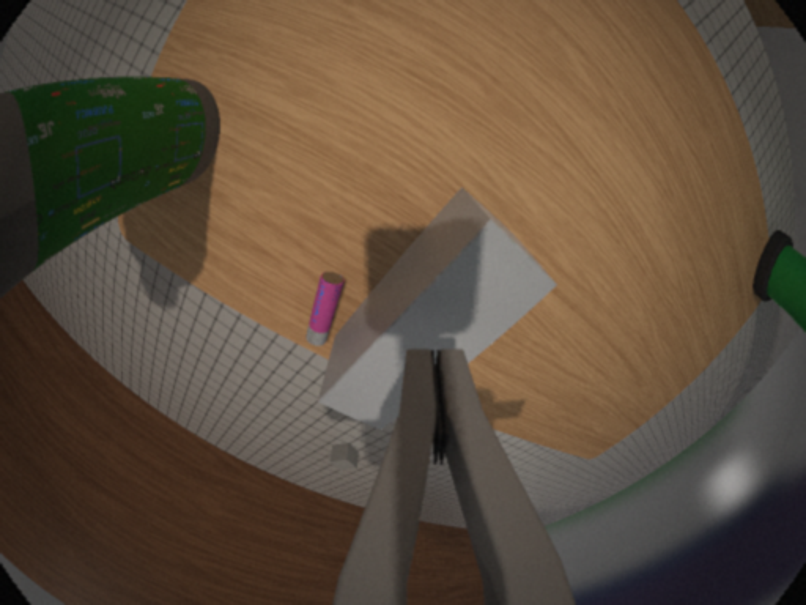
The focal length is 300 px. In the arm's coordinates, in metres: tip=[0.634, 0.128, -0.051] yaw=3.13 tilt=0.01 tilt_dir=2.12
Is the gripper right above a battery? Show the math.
Battery: at (325, 308)
Spot straight below the gripper: (429, 329)
Gap right in the picture ≈ -0.058 m
Gap up in the picture ≈ -0.020 m (as if seen from straight overhead; perspective puts the point's pixel above the landing spot)
Picture right, in the arm's axes = (cos(yaw), sin(yaw)) = (cos(3.13), sin(3.13)) = (-1.000, 0.012)
Picture up, in the arm's axes = (-sin(yaw), cos(yaw)) = (-0.012, -1.000)
Move = gap right × picture right + gap up × picture up = -0.058 × (-1.000, 0.012) + (-0.020) × (-0.012, -1.000) = (0.058, 0.019) m
Goal = tip + move = (0.634, 0.128) + (0.058, 0.019) = (0.692, 0.147) m
Length of the move = √(0.058² + 0.019²) = 0.061 m
Lined up (within 0.02 m)? 0.061 ≥ 0.02, so no
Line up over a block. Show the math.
Block: at (432, 308)
Spot straight below the gripper: (429, 329)
Gap right in the picture ≈ 0.001 m
Gap up in the picture ≈ 0.012 m
Picture right, in the arm's axes = (cos(yaw), sin(yaw)) = (cos(3.13), sin(3.13)) = (-1.000, 0.012)
Picture up, in the arm's axes = (-sin(yaw), cos(yaw)) = (-0.012, -1.000)
Move = gap right × picture right + gap up × picture up = 0.001 × (-1.000, 0.012) + 0.012 × (-0.012, -1.000) = (-0.001, -0.012) m
Goal = tip + move = (0.634, 0.128) + (-0.001, -0.012) = (0.633, 0.116) m
Length of the move = √((-0.001)² + (-0.012)²) = 0.012 m
Lined up already (within 0.02 m)? 0.012 < 0.02, so yes
